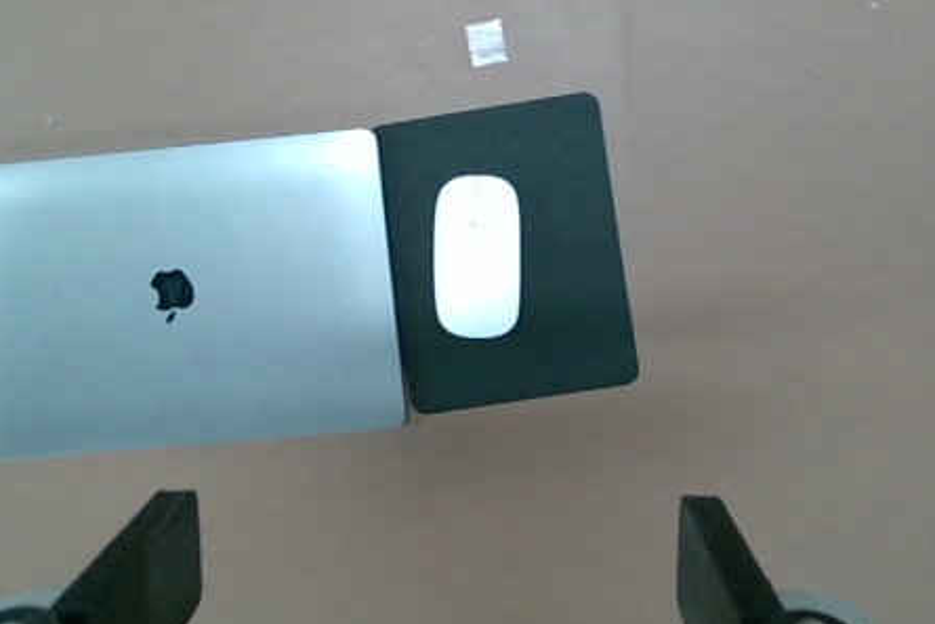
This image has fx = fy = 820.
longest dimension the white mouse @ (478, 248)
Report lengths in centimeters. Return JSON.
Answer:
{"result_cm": 11.3}
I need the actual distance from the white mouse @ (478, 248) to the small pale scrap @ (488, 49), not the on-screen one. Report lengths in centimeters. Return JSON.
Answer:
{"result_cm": 13.7}
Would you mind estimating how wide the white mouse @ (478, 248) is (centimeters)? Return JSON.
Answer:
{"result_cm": 6.0}
